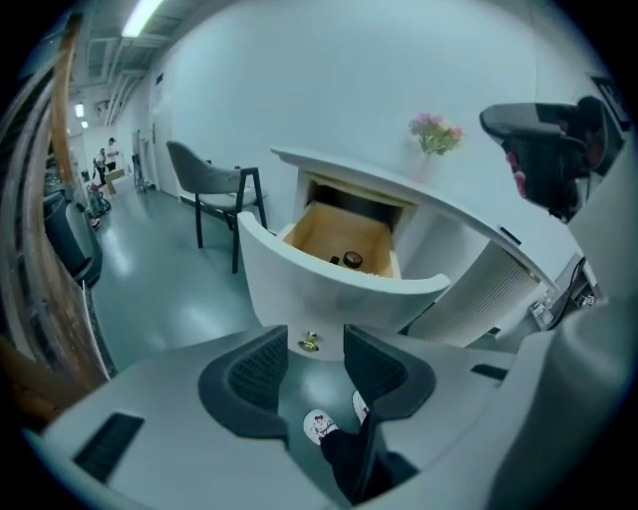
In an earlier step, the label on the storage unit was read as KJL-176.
Q: Of the spot at (x=217, y=159) and the chair at (x=214, y=190), which lies nearer to the camera?
A: It's the chair at (x=214, y=190).
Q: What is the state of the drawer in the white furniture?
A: Open
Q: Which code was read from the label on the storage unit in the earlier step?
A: KJL-176
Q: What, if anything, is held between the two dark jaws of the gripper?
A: The gripper is not holding anything between its jaws.
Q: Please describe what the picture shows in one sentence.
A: A wide-angle view from a gripper shows a white table with an open drawer containing small dark items, with pink flowers, a grey chair and a long corridor with people in the background.
Q: What's the camera depth reading for the spot at (x=364, y=307), in centimetres?
A: 13.0 cm from the camera.
